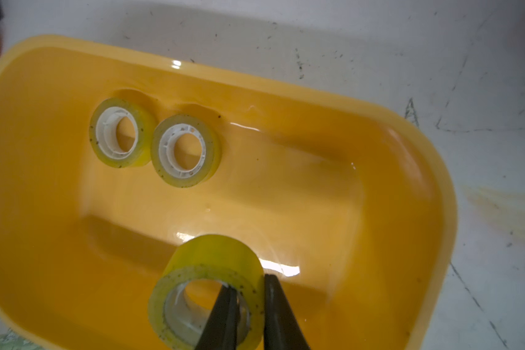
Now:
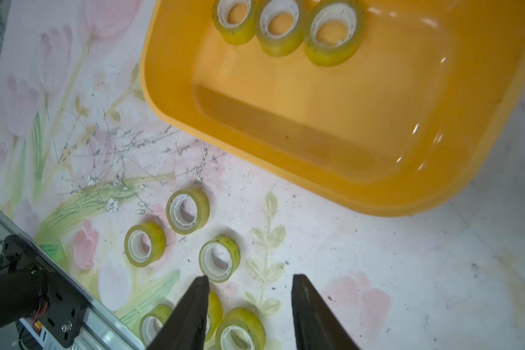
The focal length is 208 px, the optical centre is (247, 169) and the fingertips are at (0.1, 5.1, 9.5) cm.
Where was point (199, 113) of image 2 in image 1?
[97, 257]
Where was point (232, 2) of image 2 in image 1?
[117, 117]
